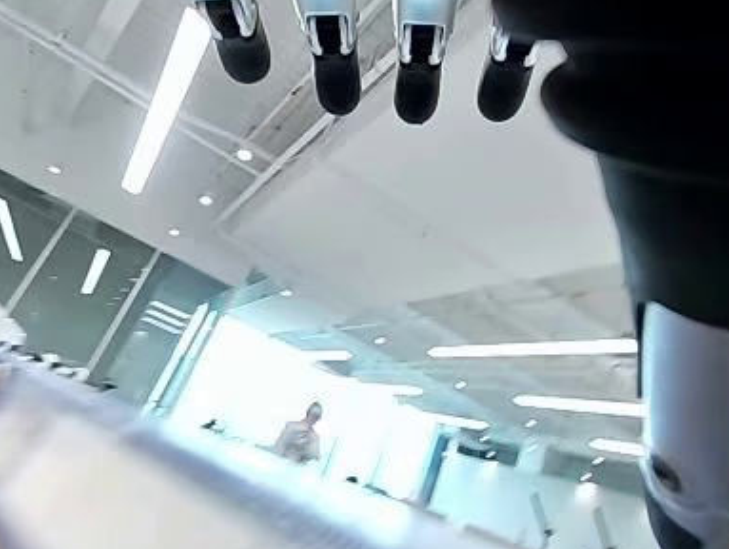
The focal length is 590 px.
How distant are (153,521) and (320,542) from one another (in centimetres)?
4.3

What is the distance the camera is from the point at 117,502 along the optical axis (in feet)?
0.453

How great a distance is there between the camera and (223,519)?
0.383 feet

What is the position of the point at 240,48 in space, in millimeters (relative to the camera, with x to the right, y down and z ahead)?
(-34, -62, 163)

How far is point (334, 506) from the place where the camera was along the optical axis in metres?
0.116

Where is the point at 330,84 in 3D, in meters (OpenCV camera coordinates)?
(-0.010, -0.058, 0.180)

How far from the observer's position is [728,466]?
0.298ft

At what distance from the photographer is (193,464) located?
0.442ft

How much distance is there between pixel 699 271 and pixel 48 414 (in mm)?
187

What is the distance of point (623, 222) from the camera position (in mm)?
73

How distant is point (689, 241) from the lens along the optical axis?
66 mm

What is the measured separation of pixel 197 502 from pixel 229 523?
0.038 feet

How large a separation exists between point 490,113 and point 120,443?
135 millimetres

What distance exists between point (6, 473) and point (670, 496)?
6.93 inches

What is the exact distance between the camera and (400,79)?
0.181 meters

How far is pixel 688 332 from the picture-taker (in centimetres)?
7.6

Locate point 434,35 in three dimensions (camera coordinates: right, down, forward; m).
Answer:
(0.020, -0.066, 0.161)
